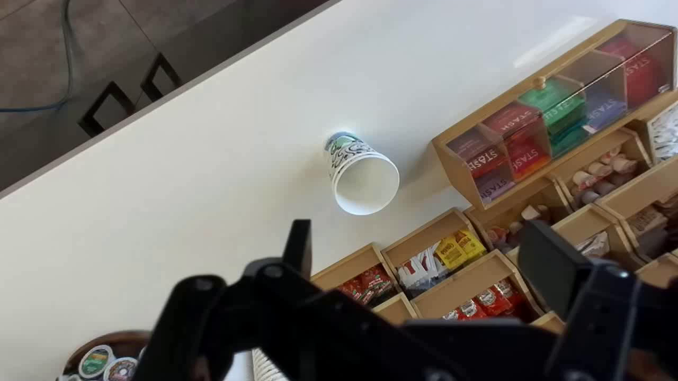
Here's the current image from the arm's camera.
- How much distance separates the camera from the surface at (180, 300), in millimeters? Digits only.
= 101
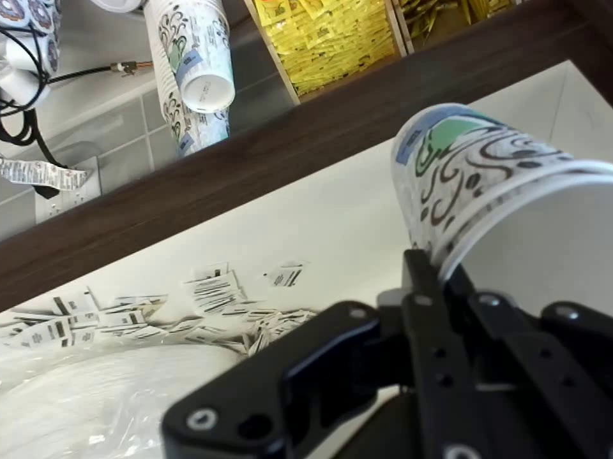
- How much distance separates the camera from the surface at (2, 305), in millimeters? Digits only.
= 320
